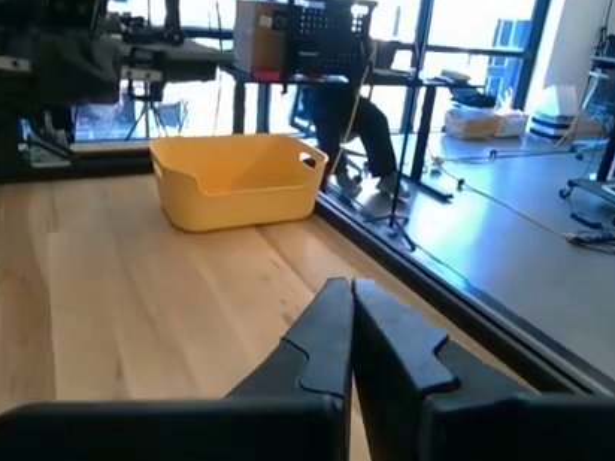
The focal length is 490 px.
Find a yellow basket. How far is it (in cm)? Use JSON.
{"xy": [238, 179], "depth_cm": 68.3}
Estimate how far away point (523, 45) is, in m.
4.85
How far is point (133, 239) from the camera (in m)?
0.53
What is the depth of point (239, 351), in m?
0.38
